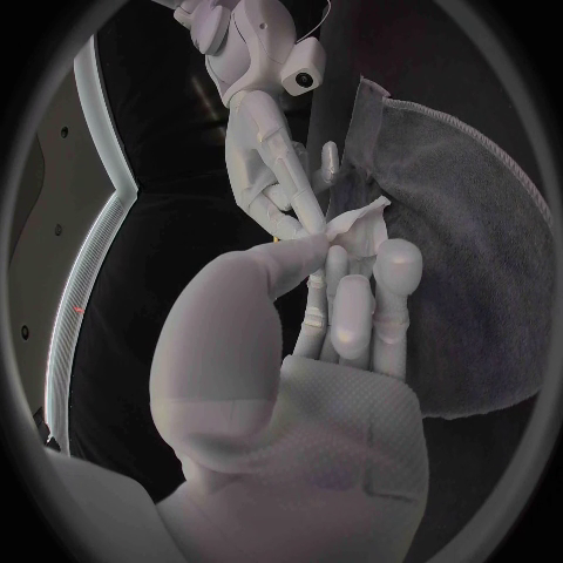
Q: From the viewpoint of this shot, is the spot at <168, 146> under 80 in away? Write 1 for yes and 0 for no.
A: 1
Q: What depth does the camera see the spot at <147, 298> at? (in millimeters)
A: About 735 mm
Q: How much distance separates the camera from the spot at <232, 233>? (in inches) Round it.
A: About 35 in
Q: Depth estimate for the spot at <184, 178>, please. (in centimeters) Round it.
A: About 107 cm
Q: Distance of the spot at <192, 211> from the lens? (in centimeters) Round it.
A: About 96 cm
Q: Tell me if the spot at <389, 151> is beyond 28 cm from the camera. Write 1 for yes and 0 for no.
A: 0
